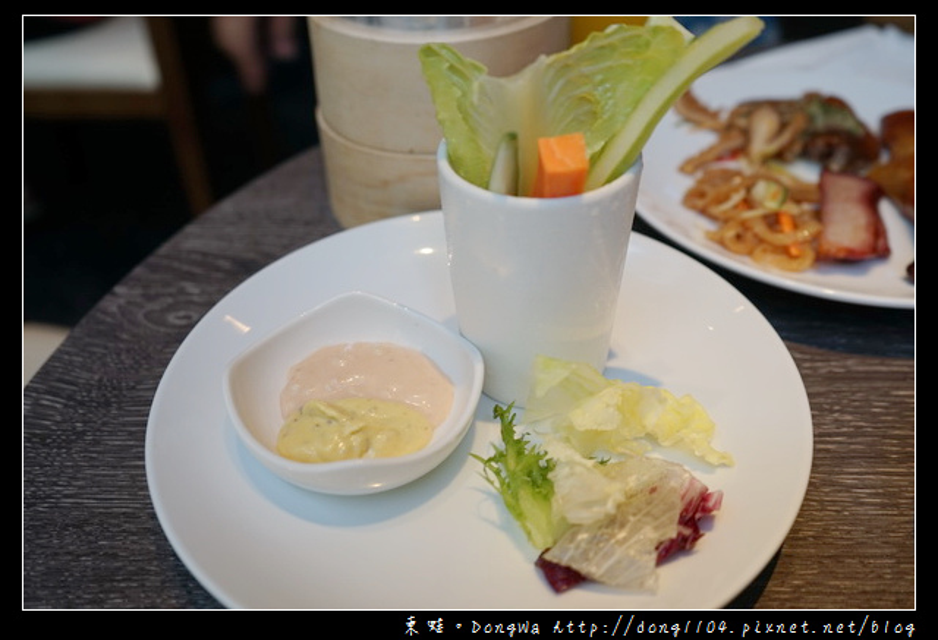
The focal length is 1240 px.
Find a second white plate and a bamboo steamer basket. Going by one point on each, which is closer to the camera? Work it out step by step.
Second white plate: at (695, 141), depth ≈ 70.2 cm
Bamboo steamer basket: at (400, 104), depth ≈ 58.4 cm
Depths: 58.4 < 70.2
Closer to the camera: bamboo steamer basket
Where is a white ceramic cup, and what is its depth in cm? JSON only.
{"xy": [534, 274], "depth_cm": 46.2}
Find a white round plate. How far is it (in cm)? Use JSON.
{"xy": [452, 500], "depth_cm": 46.2}
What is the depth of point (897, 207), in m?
0.64
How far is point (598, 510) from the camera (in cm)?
43.6
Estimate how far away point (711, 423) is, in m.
0.47
